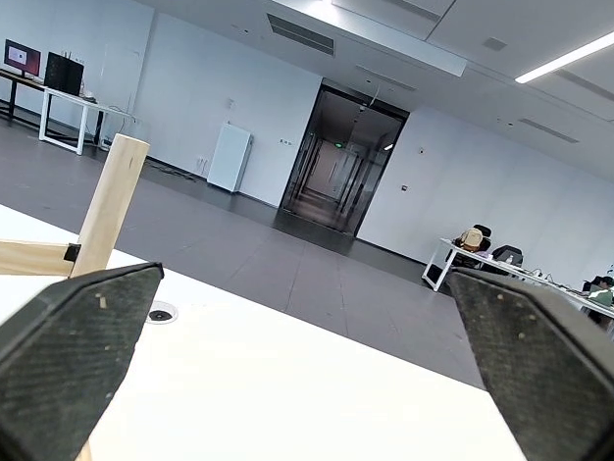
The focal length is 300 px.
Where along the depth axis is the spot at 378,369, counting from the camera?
about 43.4 centimeters
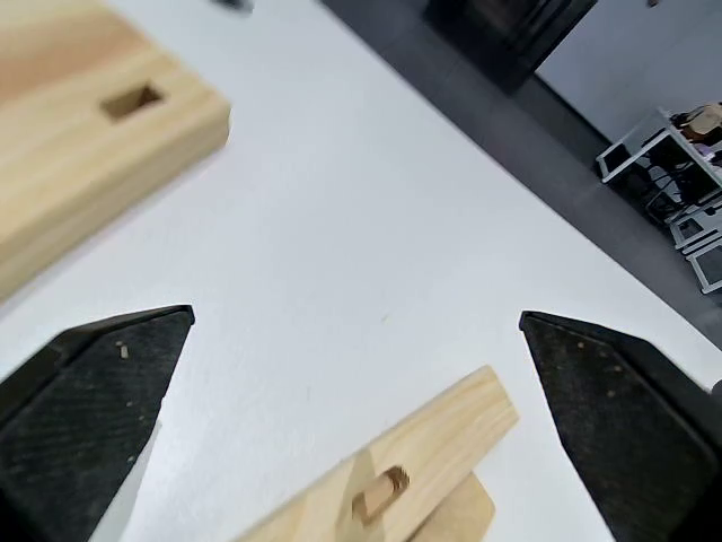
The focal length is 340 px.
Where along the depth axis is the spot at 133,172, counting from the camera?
about 17.9 centimeters
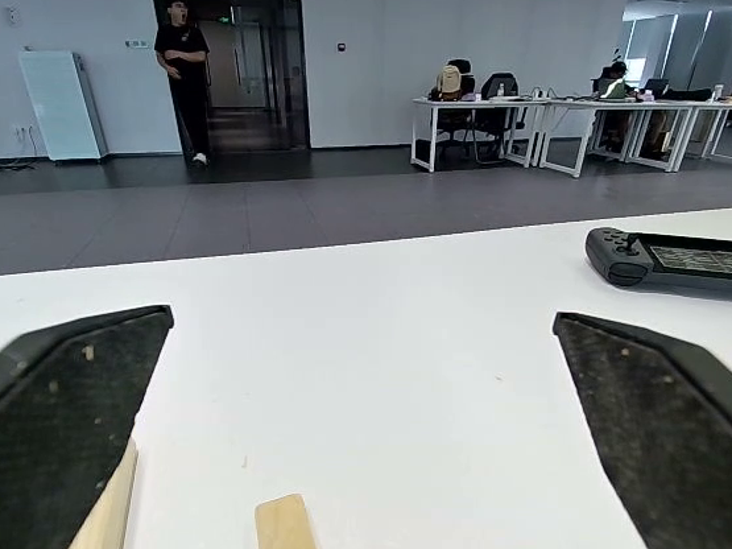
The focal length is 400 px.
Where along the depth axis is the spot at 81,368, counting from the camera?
about 6.7 centimeters
